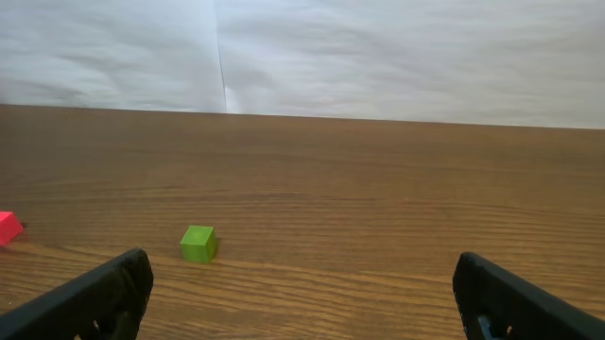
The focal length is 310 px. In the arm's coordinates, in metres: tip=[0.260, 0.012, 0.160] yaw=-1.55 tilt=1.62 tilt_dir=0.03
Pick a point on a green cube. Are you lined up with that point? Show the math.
Green cube: pixel (198, 243)
Where the gripper would land if lowered straight down: below the image
Gap right in the image ≈ -0.114 m
Gap up in the image ≈ 0.148 m
Image right, in the arm's axes = (cos(yaw), sin(yaw)) = (cos(-1.55), sin(-1.55)) = (0.021, -1.000)
Image up, in the arm's axes = (-sin(yaw), cos(yaw)) = (1.000, 0.021)
Move = gap right × image right + gap up × image up = -0.114 × (0.021, -1.000) + 0.148 × (1.000, 0.021) = (0.146, 0.117) m
Target = tip + move = (0.260, 0.012) + (0.146, 0.117) = (0.406, 0.129) m
Length of the move = √(0.146² + 0.117²) = 0.187 m
Lined up (within 0.02 m)? 0.187 ≥ 0.02, so no
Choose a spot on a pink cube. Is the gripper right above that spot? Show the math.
Pink cube: pixel (8, 228)
Where the gripper would land if lowered straight down: below the image
Gap right in the image ≈ -0.338 m
Gap up in the image ≈ 0.165 m
Image right, in the arm's axes = (cos(yaw), sin(yaw)) = (cos(-1.55), sin(-1.55)) = (0.021, -1.000)
Image up, in the arm's axes = (-sin(yaw), cos(yaw)) = (1.000, 0.021)
Move = gap right × image right + gap up × image up = -0.338 × (0.021, -1.000) + 0.165 × (1.000, 0.021) = (0.158, 0.341) m
Target = tip + move = (0.260, 0.012) + (0.158, 0.341) = (0.418, 0.353) m
Length of the move = √(0.158² + 0.341²) = 0.376 m
Lined up (within 0.02 m)? 0.376 ≥ 0.02, so no
